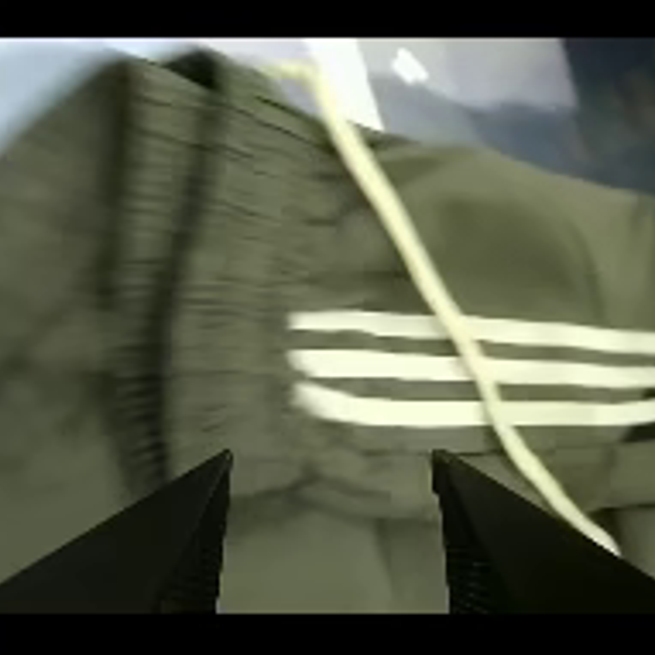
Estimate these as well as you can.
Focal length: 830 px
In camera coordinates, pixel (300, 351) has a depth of 304 millimeters.
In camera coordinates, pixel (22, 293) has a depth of 263 millimeters.
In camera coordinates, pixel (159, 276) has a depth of 274 millimeters.
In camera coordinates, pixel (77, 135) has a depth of 286 millimeters.
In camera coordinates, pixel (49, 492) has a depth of 254 millimeters.
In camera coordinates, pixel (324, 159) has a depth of 317 millimeters.
